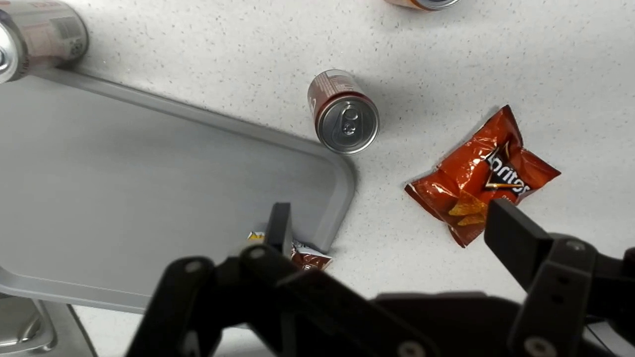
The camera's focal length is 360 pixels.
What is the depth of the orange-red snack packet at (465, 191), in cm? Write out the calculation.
Real size ≈ 13.3 cm
Endpoints: (434, 216), (523, 147)
Size in the image = √((523 − 434)² + (216 − 147)²) = 113 px
Depth = focal length × real size ÷ size in the image = 360 × 13.3 ÷ 113 = 42.4 cm
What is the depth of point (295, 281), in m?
0.094
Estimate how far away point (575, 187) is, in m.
0.491
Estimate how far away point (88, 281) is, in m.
0.487
